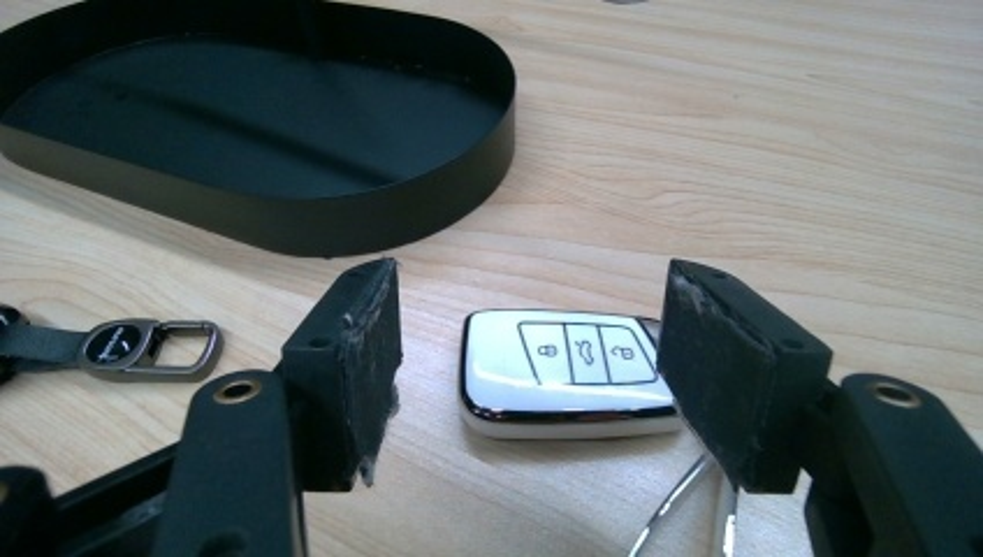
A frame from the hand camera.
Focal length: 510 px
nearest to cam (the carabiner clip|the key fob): The key fob.
